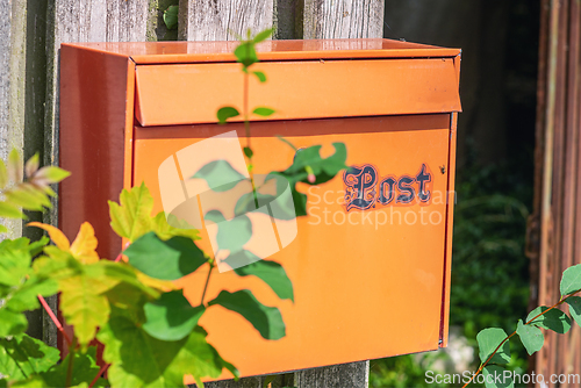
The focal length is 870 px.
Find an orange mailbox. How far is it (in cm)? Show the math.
Location: (349, 217)
Edge pixels: (63, 67), (450, 259)
Apparent span = sqrt((450 - 63)**2 + (259 - 67)**2) = 432 px
Real span ~ 44.5 cm
Distance = focal length * real span / apparent span = 870 * 44.5 / 432 = 89.6 cm
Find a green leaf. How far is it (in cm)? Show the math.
Location: (165, 257)
Edge pixels: (123, 252), (207, 260)
Apparent span = sqrt((207 - 123)**2 + (260 - 252)**2) = 84 px
Real span ~ 6.5 cm
Distance = focal length * real span / apparent span = 870 * 6.5 / 84 = 67.3 cm
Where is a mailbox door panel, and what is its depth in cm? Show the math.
Location: (334, 242)
Edge pixels: (134, 184), (447, 270)
Apparent span = sqrt((447 - 134)**2 + (270 - 184)**2) = 325 px
Real span ~ 34.2 cm
Distance = focal length * real span / apparent span = 870 * 34.2 / 325 = 91.6 cm
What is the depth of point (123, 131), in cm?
80.6
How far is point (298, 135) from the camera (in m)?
0.861
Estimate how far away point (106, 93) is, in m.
0.833
